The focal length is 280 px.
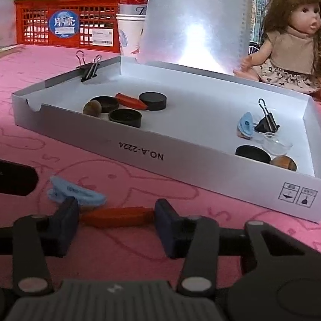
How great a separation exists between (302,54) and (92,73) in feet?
1.258

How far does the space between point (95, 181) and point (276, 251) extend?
0.488 ft

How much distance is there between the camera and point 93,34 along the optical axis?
638 millimetres

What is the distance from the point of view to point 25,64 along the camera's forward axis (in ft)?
1.603

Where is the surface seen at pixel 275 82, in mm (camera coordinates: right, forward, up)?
(220, 483, 139)

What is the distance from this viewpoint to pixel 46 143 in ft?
0.787

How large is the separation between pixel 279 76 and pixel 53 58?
46.0 cm

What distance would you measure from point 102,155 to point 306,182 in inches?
6.29

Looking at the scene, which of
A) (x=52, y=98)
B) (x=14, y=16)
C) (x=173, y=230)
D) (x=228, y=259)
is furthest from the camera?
(x=14, y=16)

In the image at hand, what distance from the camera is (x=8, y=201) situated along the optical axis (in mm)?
171

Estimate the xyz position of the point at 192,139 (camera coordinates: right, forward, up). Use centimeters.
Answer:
(3.1, 27.3, 2.1)

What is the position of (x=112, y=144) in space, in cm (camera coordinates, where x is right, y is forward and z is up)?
(-3.8, 22.0, 1.2)

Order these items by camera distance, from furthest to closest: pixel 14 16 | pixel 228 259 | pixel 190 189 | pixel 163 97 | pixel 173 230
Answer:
pixel 14 16
pixel 163 97
pixel 190 189
pixel 228 259
pixel 173 230

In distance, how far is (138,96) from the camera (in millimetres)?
356

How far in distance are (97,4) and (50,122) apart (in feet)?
1.626

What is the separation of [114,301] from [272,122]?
0.293 metres

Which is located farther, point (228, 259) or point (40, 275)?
point (228, 259)

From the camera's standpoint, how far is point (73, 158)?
0.224m

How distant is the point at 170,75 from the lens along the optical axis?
40.7 cm

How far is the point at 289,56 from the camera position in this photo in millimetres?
469

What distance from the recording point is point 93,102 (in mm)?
288

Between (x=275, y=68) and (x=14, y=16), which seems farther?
(x=14, y=16)

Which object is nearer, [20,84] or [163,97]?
[163,97]
